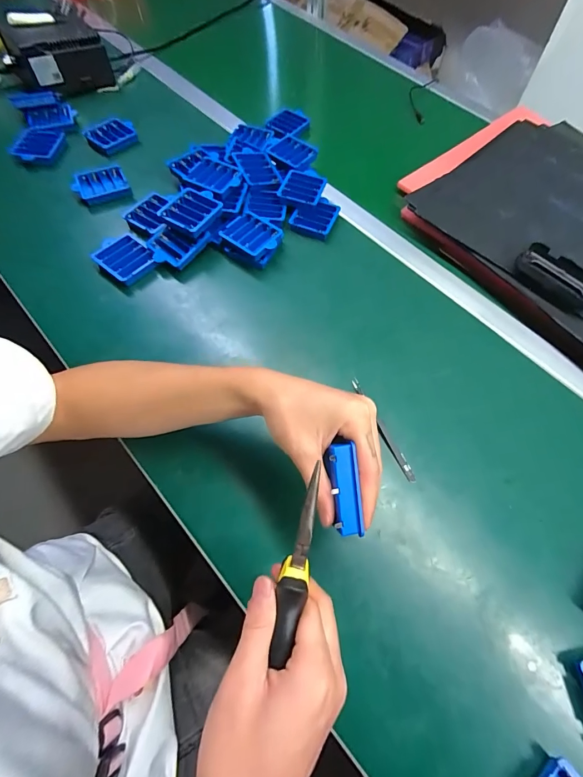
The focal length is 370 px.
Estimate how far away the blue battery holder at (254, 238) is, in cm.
54.4
